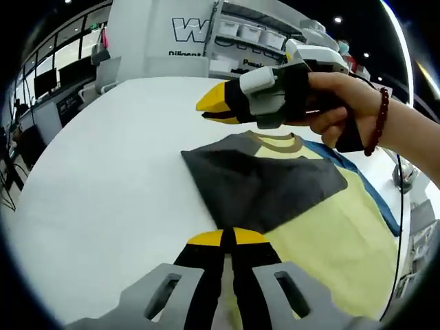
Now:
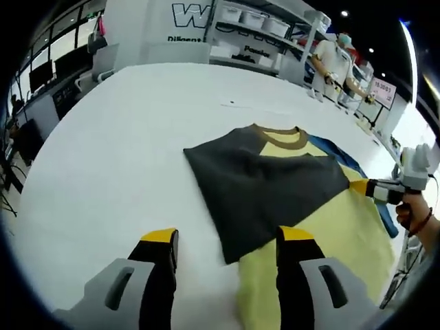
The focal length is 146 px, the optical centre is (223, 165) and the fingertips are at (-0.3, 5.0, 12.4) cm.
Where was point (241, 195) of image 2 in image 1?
[236, 192]
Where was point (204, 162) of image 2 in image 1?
[201, 163]
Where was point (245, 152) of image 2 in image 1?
[241, 154]
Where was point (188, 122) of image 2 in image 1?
[186, 129]
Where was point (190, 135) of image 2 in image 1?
[187, 140]
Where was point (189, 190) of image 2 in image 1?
[186, 189]
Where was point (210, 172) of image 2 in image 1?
[207, 172]
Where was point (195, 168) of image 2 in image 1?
[192, 169]
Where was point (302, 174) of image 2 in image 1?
[297, 174]
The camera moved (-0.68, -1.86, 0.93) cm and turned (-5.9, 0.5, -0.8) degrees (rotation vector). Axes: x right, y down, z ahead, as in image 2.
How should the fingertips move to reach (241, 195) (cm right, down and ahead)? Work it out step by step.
In image 1: (236, 192)
Lens distortion: small
Corrected for the turn = (236, 192) rotated by (5.9, -0.5, 0.8) degrees = (234, 177)
Disparity in y = 177 - 195 = -18 px
Pixels from centre = 177 - 165 = 12 px
Depth = (focal length × move down - pixels from centre × move ahead) / disparity = (146 × (-1.86) - 12 × 0.93) / (-18) = (-271.56 - 11.16) / (-18) = -282.72 / (-18) = 15.7 cm
Right of the camera = (x - centre x) × depth / focal length = (241 - 223) × 15.7 / 146 = 1.9 cm
Down from the camera = (y - centre y) × depth / focal length = (195 - 165) × 15.7 / 146 = 3.2 cm
Offset = (right, down, depth) - fingertips = (1.9, 3.2, 15.7) - (-0.3, 5.0, 12.4) = (2.2, -1.8, 3.3) cm
Between the fingers? no
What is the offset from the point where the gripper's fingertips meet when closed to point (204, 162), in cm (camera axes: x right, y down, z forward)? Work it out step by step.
In image 1: (201, 163)
Lens distortion: small
Corrected for the turn = (201, 163) rotated by (5.9, -0.5, 0.8) degrees = (200, 148)
Disparity in y = 148 - 162 = -14 px
Pixels from centre = 148 - 165 = -17 px
Depth = (focal length × move down - pixels from centre × move ahead) / disparity = (146 × (-1.86) - (-17) × 0.93) / (-14) = (-271.56 - (-15.81)) / (-14) = -255.75 / (-14) = 18.3 cm
Right of the camera = (x - centre x) × depth / focal length = (204 - 223) × 18.3 / 146 = -2.4 cm
Down from the camera = (y - centre y) × depth / focal length = (162 - 165) × 18.3 / 146 = -0.4 cm
Offset = (right, down, depth) - fingertips = (-2.4, -0.4, 18.3) - (-0.3, 5.0, 12.4) = (-2.1, -5.4, 5.9) cm
Between the fingers? no
